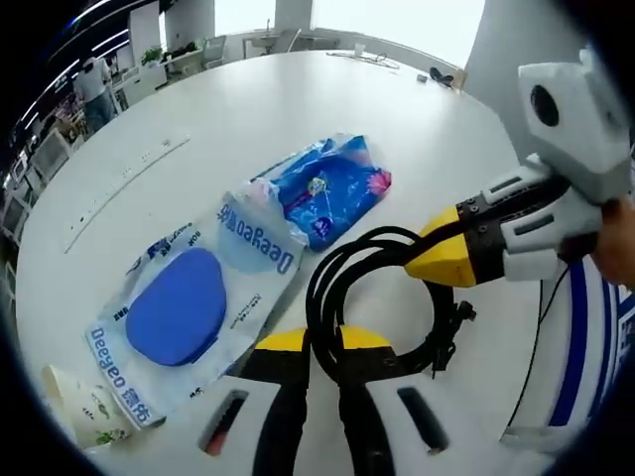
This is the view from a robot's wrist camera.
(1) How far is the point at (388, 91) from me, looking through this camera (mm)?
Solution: 459
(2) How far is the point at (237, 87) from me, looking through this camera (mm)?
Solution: 390
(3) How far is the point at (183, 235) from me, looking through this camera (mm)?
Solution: 155
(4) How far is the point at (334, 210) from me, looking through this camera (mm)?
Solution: 183
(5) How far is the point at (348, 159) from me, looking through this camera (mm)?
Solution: 212
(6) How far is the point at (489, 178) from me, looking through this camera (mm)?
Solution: 285
